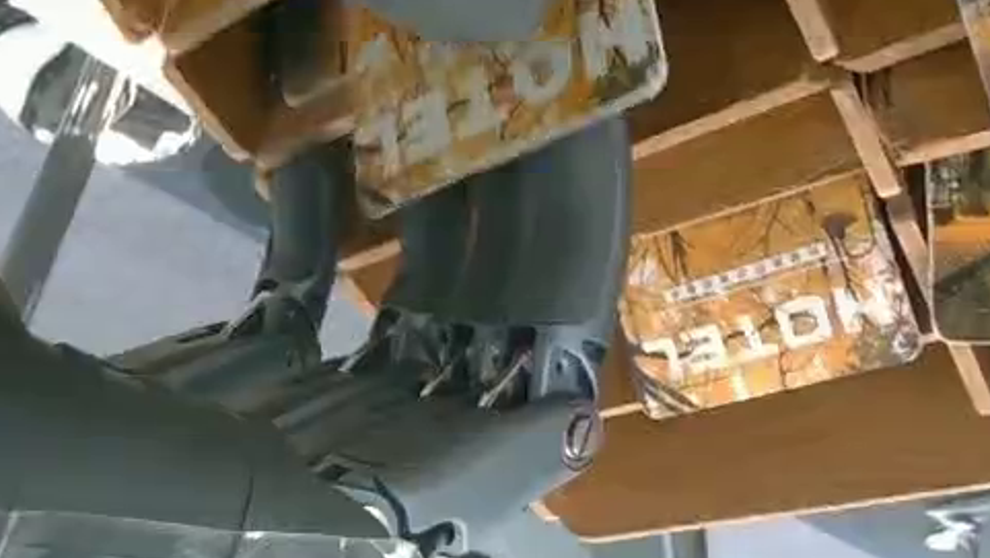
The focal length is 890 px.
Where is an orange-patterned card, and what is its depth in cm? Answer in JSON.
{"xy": [768, 301], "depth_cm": 17.1}
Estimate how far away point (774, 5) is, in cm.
15.2
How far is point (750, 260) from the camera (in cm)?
17.3
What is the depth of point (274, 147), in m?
0.17
